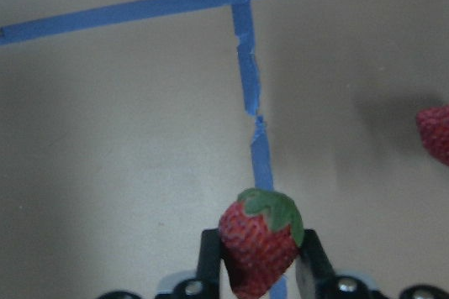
Side to side, the width of the strawberry at column 260, row 228 is about 2.9 cm.
